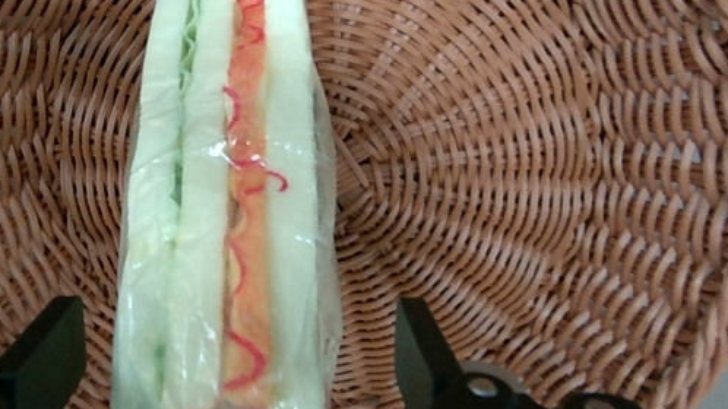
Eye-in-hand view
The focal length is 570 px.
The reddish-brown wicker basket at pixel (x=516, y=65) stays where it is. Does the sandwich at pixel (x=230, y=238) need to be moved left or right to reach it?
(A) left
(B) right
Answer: B
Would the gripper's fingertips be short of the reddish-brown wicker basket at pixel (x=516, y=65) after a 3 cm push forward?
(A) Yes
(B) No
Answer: A
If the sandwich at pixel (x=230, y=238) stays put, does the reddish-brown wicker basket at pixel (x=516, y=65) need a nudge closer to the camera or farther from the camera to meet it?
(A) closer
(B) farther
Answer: A
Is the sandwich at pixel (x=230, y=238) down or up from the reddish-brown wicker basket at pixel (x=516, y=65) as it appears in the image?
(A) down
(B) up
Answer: A
